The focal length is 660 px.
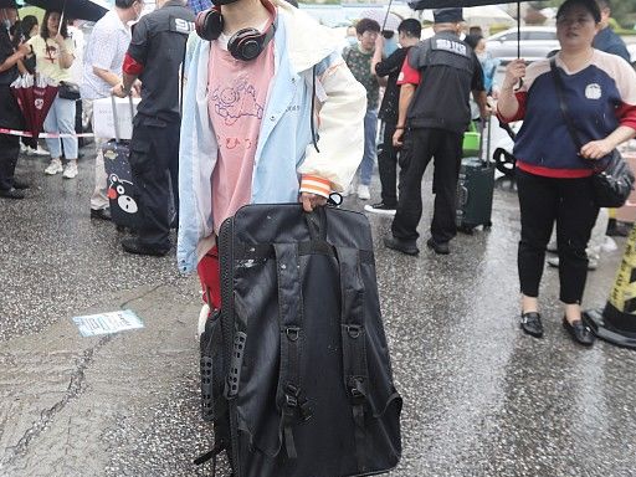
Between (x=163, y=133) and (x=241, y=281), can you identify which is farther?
(x=163, y=133)

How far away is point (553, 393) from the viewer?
353 centimetres

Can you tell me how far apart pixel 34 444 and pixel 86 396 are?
41cm

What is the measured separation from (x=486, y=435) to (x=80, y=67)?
6554 mm

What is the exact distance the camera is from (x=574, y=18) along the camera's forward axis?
3676 mm

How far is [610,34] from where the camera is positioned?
18.6ft

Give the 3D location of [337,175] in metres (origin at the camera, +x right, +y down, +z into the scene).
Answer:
(0.06, -0.21, 2.18)

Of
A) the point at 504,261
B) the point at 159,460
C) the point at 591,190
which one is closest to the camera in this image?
the point at 159,460

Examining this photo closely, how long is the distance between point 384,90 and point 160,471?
501cm

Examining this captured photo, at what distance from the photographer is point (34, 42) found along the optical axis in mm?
7124

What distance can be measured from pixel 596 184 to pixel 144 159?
3.00m

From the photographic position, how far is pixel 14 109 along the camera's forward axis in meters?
6.42

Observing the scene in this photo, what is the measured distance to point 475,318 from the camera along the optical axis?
4383mm

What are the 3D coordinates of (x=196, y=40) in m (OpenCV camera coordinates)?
(-0.47, -0.77, 2.47)

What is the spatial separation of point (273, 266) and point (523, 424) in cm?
173

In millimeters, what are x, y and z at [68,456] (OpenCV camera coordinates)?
(-1012, 876, 2669)

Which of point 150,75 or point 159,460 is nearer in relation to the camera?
point 159,460

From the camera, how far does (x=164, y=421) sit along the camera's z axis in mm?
2967

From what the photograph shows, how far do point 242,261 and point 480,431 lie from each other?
1.62 m

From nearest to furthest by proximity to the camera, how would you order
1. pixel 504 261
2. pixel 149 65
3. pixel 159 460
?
pixel 159 460 < pixel 149 65 < pixel 504 261

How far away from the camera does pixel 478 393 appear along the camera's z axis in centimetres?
347

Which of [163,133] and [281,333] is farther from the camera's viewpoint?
[163,133]

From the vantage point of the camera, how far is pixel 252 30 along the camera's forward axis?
7.49 feet
